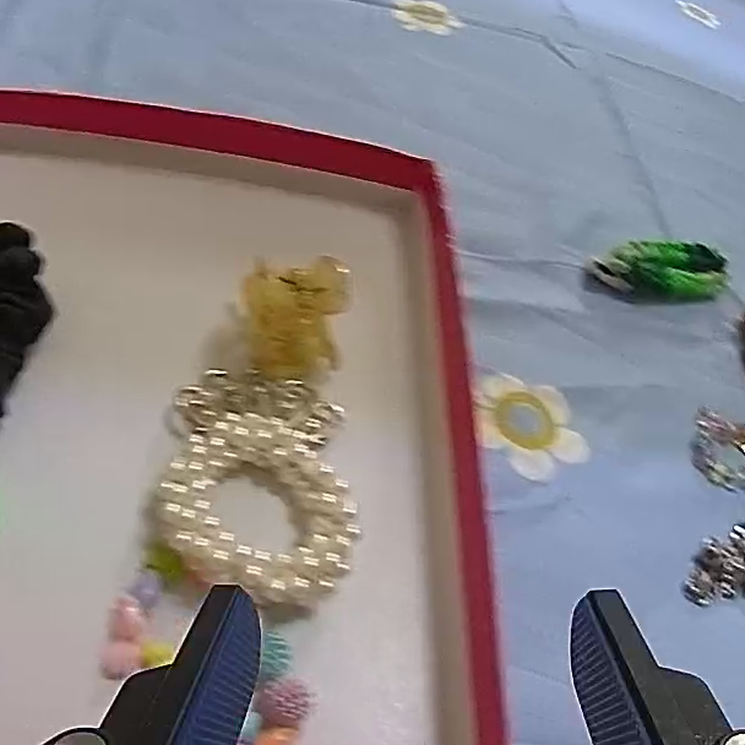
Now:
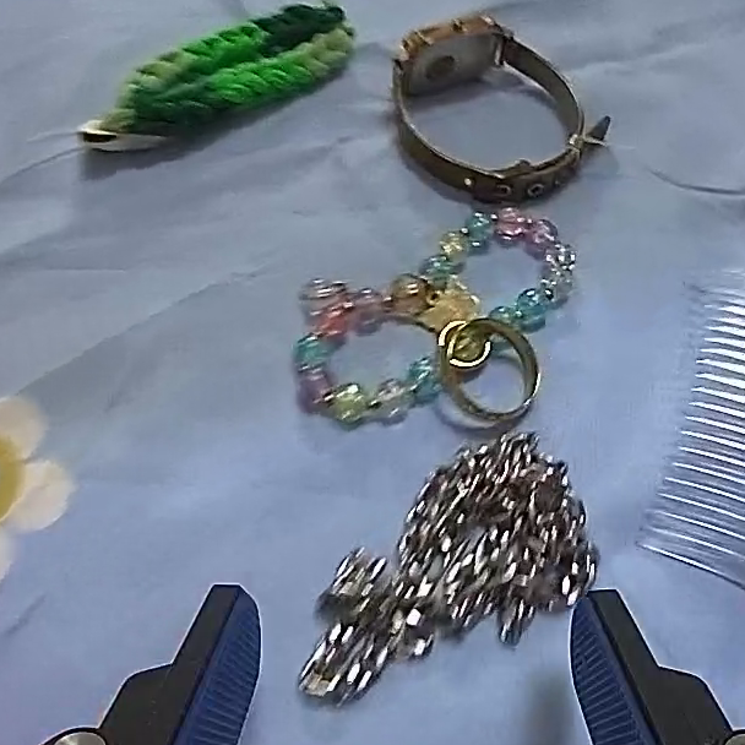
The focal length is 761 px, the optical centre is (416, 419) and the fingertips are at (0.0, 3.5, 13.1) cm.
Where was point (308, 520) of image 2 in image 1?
[693, 514]
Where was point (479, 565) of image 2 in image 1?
out of view
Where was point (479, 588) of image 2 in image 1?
out of view
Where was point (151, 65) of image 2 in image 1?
[635, 242]
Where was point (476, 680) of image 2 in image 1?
out of view
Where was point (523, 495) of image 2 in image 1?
out of view
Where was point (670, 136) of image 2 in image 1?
out of view
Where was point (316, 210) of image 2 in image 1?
[703, 371]
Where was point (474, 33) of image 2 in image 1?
out of view
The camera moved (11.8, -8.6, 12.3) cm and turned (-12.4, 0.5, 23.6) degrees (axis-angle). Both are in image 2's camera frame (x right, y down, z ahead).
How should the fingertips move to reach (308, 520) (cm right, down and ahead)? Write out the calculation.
Match in image 1: (693, 514)
Lens distortion: too large to triangulate
Depth ≈ 14.9 cm
Right of the camera = (x − centre x) × depth ÷ focal length = (308 − 416) × 14.9 ÷ 761 = -2.1 cm
Down from the camera = (y − centre y) × depth ÷ focal length = (520 − 419) × 14.9 ÷ 761 = 2.0 cm
Offset = (right, down, depth) − fingertips = (-2.1, 2.0, 14.9) − (0.0, 3.5, 13.1) = (-2.1, -1.5, 1.8) cm
If I closed now, would that point be between the fingertips? no
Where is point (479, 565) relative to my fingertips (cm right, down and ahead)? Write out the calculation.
Match in image 1: out of view, so can't triangulate
Depth ≈ 14.7 cm
Right of the camera = (x − centre x) × depth ÷ focal length = (479 − 416) × 14.7 ÷ 761 = 1.2 cm
Down from the camera = (y − centre y) × depth ÷ focal length = (565 − 419) × 14.7 ÷ 761 = 2.8 cm
Offset = (right, down, depth) − fingertips = (1.2, 2.8, 14.7) − (0.0, 3.5, 13.1) = (1.2, -0.7, 1.6) cm
If I closed now, would that point be between the fingertips? no
